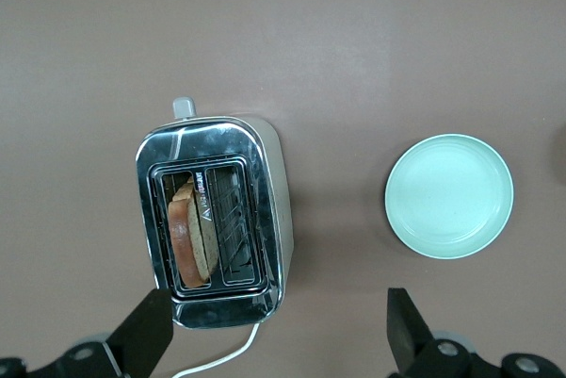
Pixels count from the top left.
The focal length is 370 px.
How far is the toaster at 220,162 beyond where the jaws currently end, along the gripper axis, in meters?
0.245 meters
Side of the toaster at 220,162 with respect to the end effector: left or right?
Left
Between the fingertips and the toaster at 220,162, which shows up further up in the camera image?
The toaster at 220,162
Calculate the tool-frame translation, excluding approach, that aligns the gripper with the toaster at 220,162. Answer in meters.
Left 0.083 meters; up 0.036 meters
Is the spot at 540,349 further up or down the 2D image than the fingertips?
Down
